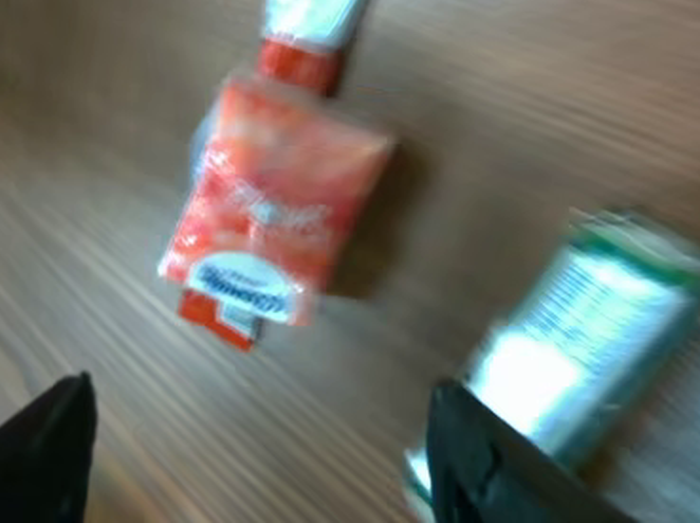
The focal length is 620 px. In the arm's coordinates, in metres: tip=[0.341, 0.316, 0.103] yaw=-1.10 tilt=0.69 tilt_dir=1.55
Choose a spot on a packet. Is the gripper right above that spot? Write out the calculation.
Packet: at (293, 162)
Where the gripper would land: (483, 259)
Gap right in the picture ≈ -0.047 m
Gap up in the picture ≈ 0.029 m
Picture right, in the arm's axes = (cos(yaw), sin(yaw)) = (cos(-1.10), sin(-1.10)) = (0.454, -0.891)
Picture up, in the arm's axes = (-sin(yaw), cos(yaw)) = (0.891, 0.454)
Move = gap right × picture right + gap up × picture up = -0.047 × (0.454, -0.891) + 0.029 × (0.891, 0.454) = (0.005, 0.055) m
Target = tip + move = (0.341, 0.316) + (0.005, 0.055) = (0.346, 0.371) m
Length of the move = √(0.005² + 0.055²) = 0.055 m
Lined up (within 0.02 m)? 0.055 ≥ 0.02, so no
